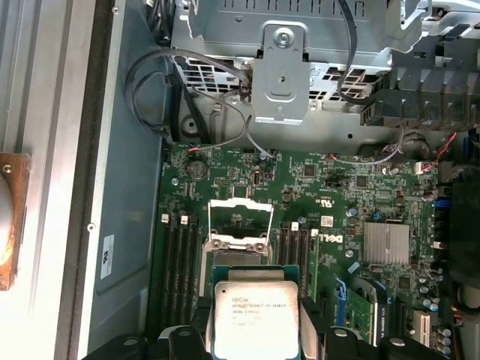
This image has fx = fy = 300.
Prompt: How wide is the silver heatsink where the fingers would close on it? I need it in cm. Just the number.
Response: 4.7

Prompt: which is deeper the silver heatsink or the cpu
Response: silver heatsink

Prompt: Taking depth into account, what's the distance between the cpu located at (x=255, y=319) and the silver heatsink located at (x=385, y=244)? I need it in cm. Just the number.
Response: 22.1

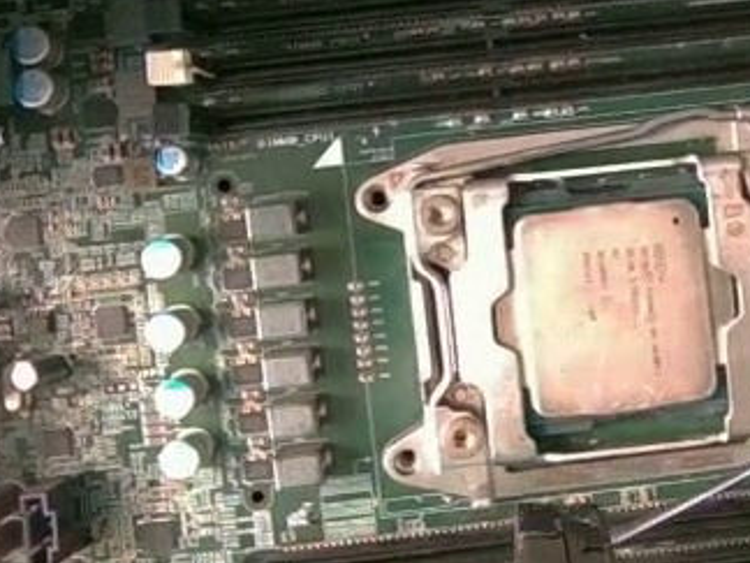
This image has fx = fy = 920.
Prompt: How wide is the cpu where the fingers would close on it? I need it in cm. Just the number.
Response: 4.2

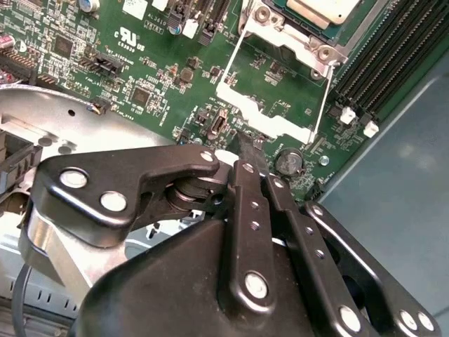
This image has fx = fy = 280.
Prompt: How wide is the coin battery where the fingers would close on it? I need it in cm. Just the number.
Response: 2.2

